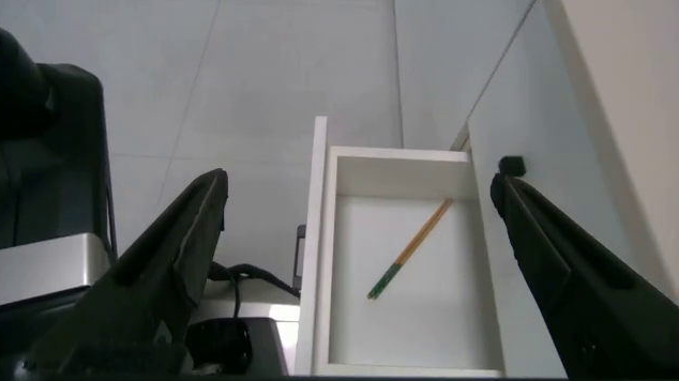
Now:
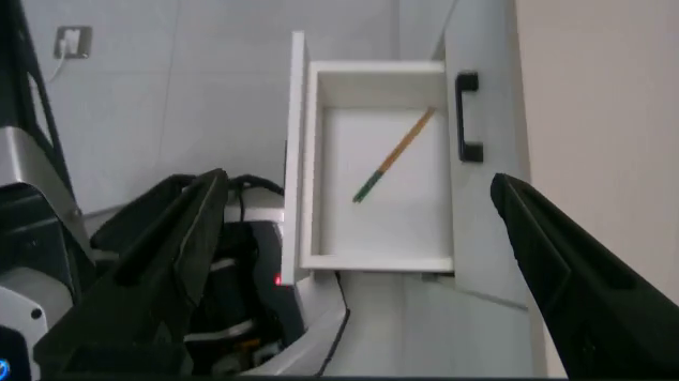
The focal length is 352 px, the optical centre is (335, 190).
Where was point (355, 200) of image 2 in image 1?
[370, 297]
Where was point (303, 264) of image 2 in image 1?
[319, 371]
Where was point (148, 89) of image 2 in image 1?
[148, 173]
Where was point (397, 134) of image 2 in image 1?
[414, 225]
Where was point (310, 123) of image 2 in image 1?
[328, 207]
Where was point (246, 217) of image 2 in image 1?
[241, 312]
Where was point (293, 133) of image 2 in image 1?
[313, 216]
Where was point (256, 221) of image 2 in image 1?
[252, 317]
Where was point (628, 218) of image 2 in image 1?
out of view
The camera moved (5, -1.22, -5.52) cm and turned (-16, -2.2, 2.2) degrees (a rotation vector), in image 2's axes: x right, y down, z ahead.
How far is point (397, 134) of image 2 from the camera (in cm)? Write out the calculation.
Match in image 1: (414, 225)
Lens distortion: small
With the camera's turn undone = (414, 225) rotated by (16, 2.2, -2.2) degrees = (429, 122)
Parallax in x = 429 - 397 = 32 px
Pixels from centre = 429 - 335 = 94 px
Depth = (focal length · move right - pixels from centre · move ahead) / parallax = (352 · 5 - 94 · (-5.52)) / 32 = (1760 - (-518.88)) / 32 = 2278.88 / 32 = 71.2 cm
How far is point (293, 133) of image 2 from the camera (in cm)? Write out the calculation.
Match in image 1: (313, 216)
Lens distortion: small
With the camera's turn undone = (313, 216) rotated by (16, 2.2, -2.2) degrees = (325, 117)
Parallax in x = 325 - 293 = 32 px
Pixels from centre = 325 - 335 = -10 px
Depth = (focal length · move right - pixels from centre · move ahead) / parallax = (352 · 5 - (-10) · (-5.52)) / 32 = (1760 - 55.2) / 32 = 1704.8 / 32 = 53.3 cm
